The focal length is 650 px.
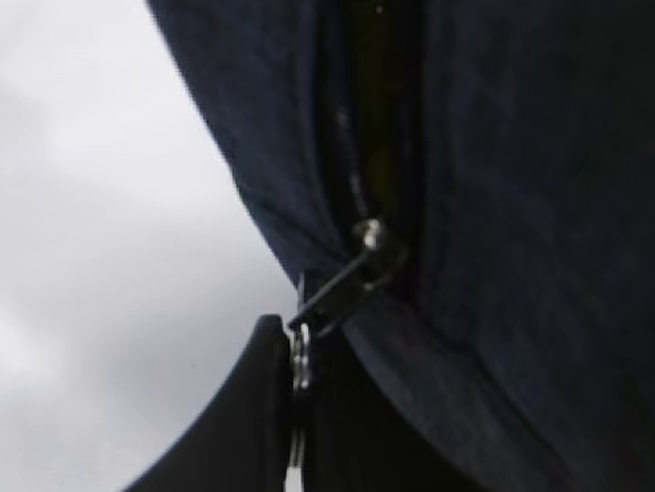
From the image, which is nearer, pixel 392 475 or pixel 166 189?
pixel 392 475

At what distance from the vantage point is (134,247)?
0.756 feet

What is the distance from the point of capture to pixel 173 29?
7.9 centimetres

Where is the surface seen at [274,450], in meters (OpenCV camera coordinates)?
(-0.006, 0.024, 0.077)

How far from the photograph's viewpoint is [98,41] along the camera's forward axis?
1.038ft

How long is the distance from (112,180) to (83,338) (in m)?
0.070

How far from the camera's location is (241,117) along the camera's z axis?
8.3 centimetres

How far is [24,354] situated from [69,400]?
0.028 meters

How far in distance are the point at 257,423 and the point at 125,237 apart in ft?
0.549

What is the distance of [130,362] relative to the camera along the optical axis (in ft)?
0.666

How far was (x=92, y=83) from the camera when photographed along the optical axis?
0.974 ft

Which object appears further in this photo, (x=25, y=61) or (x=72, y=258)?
(x=25, y=61)

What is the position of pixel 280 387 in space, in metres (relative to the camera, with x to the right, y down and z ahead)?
(-0.007, 0.020, 0.092)

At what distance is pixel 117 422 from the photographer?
19.2cm

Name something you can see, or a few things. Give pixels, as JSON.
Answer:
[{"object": "zipper slider", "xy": [367, 238]}]

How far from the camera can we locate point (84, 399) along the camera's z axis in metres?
0.199

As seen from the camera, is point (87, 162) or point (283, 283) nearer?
point (283, 283)

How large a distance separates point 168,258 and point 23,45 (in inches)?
7.29
